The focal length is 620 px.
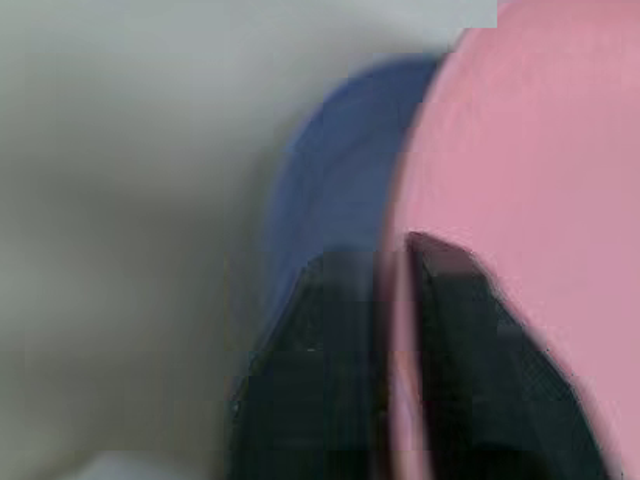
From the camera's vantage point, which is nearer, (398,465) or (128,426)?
(398,465)

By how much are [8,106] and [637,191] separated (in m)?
0.170

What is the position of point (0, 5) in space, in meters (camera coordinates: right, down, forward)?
(-0.100, -0.073, 0.188)

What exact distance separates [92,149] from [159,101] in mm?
30

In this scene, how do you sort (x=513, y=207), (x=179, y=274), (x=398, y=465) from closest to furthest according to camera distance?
(x=398, y=465) → (x=513, y=207) → (x=179, y=274)

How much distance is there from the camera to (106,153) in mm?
177

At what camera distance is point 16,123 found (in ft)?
0.557

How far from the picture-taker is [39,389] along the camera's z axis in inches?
5.44

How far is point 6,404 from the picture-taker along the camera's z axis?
0.134 metres

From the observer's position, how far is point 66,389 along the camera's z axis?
0.140m

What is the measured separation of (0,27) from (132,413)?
12.5cm

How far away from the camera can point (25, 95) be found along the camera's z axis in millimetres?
176

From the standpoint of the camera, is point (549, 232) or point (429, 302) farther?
point (549, 232)

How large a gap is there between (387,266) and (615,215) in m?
0.082

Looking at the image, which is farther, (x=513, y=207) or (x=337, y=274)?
(x=513, y=207)

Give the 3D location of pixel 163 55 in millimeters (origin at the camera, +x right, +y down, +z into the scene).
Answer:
(-53, -63, 207)

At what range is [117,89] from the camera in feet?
0.626

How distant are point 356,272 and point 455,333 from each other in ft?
0.054

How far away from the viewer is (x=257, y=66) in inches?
8.71

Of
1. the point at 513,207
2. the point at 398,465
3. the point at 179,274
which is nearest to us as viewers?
the point at 398,465

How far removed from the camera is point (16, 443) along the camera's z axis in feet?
0.429

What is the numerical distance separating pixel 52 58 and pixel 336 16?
12.1 centimetres

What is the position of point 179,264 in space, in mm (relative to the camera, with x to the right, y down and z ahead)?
(-38, 7, 168)
